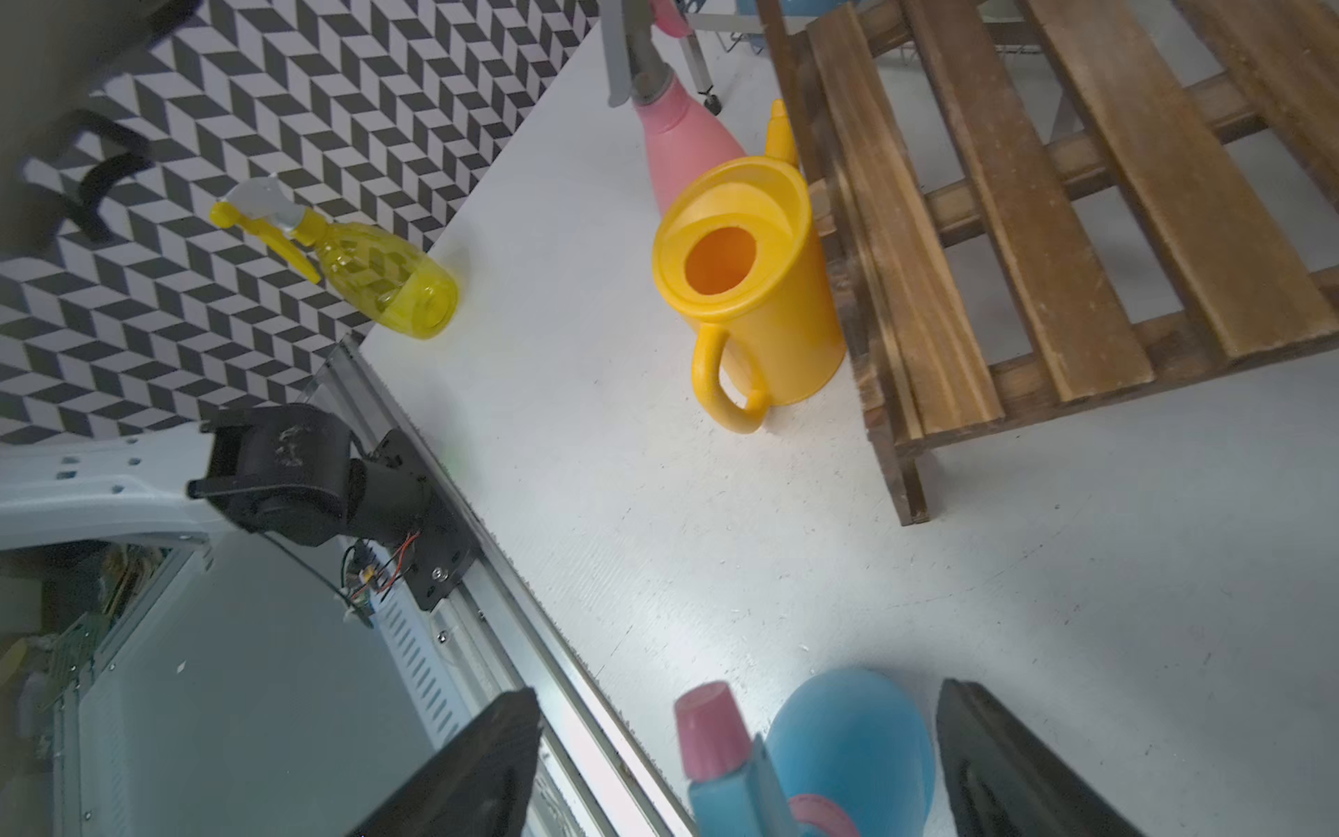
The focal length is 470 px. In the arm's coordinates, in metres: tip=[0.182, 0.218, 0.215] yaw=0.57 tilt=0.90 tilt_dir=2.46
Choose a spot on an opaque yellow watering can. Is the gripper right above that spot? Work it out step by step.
Opaque yellow watering can: pixel (736, 257)
Spot straight below the gripper: (709, 701)
Gap right in the picture ~ -0.020 m (measured in the arm's xy plane; from this camera angle, the point appears right of the landing spot)
Gap up in the picture ~ 0.196 m
Picture right, in the arm's axes = (cos(yaw), sin(yaw)) = (cos(0.57), sin(0.57)) = (0.842, 0.540)
Picture up, in the arm's axes = (-sin(yaw), cos(yaw)) = (-0.540, 0.842)
Move = gap right * picture right + gap up * picture up = -0.020 * (0.842, 0.540) + 0.196 * (-0.540, 0.842) = (-0.123, 0.154) m
Goal = tip + move = (0.182, 0.218) + (-0.123, 0.154) = (0.059, 0.372) m
Length of the move = sqrt((-0.123)**2 + 0.154**2) = 0.197 m
Lined up (within 0.02 m)? 0.197 >= 0.02, so no
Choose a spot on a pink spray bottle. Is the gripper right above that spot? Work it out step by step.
Pink spray bottle: pixel (690, 144)
Spot straight below the gripper: (709, 701)
Gap right in the picture ~ -0.043 m
Gap up in the picture ~ 0.271 m
Picture right, in the arm's axes = (cos(yaw), sin(yaw)) = (cos(0.57), sin(0.57)) = (0.842, 0.540)
Picture up, in the arm's axes = (-sin(yaw), cos(yaw)) = (-0.540, 0.842)
Move = gap right * picture right + gap up * picture up = -0.043 * (0.842, 0.540) + 0.271 * (-0.540, 0.842) = (-0.183, 0.205) m
Goal = tip + move = (0.182, 0.218) + (-0.183, 0.205) = (-0.001, 0.423) m
Length of the move = sqrt((-0.183)**2 + 0.205**2) = 0.275 m
Lined up (within 0.02 m)? 0.275 >= 0.02, so no
